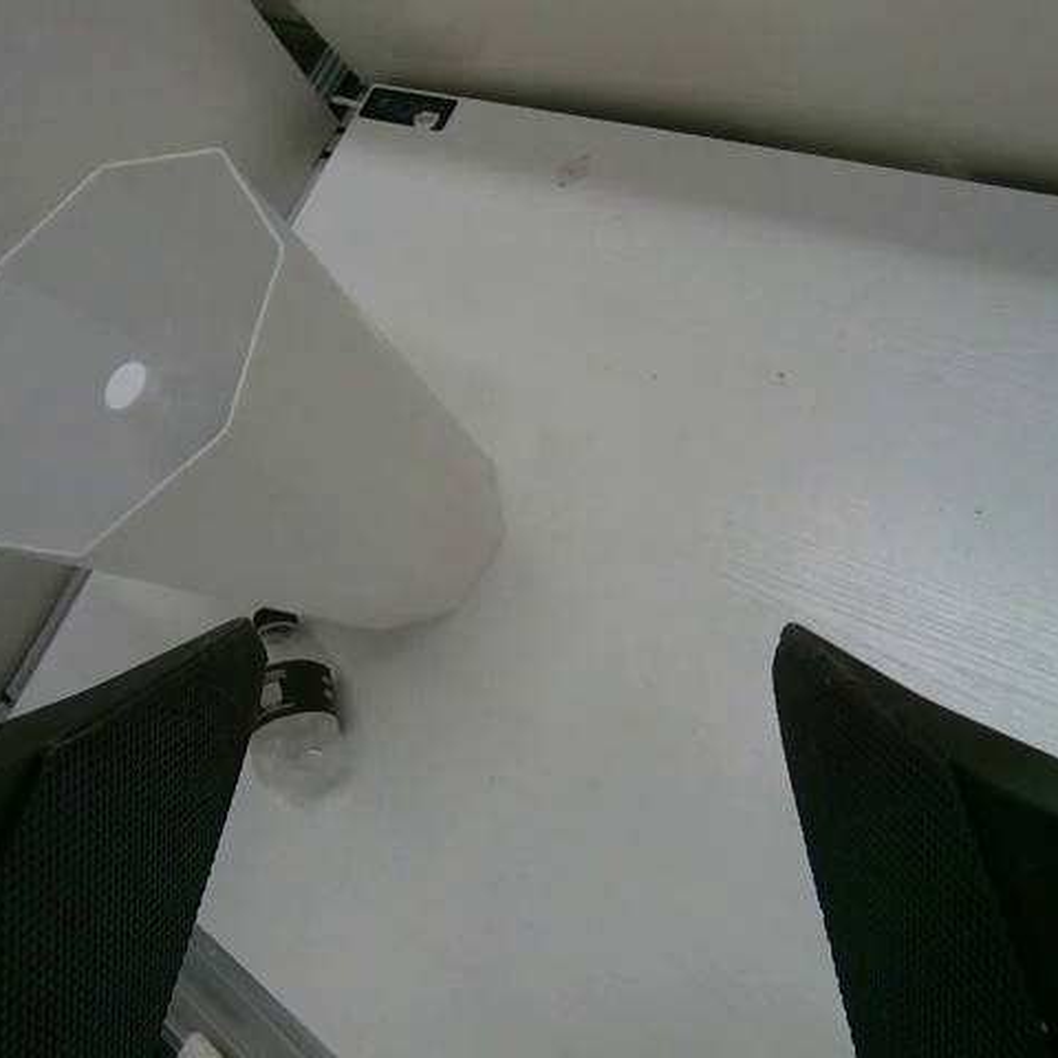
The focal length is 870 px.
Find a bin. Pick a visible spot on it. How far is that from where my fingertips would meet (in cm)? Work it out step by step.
Where the fingertips would meet: pixel (515, 638), depth ≈ 14.9 cm
Bin: pixel (287, 508), depth ≈ 41.5 cm
Forward = object depth - fingertip depth = 41.5 - 14.9 = 26.6 cm
Right of the fingertips ≈ -12.1 cm
Down from the fingertips ≈ -3.3 cm
Distance = sqrt(forward^2 + right^2 + down^2) = sqrt(26.6^2 + (-12.1)^2 + (-3.3)^2) = 29.4 cm
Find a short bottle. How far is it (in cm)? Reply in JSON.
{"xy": [300, 721], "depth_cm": 58.1}
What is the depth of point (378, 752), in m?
0.61
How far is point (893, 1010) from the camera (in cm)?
9.7
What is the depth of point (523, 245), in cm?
69.8
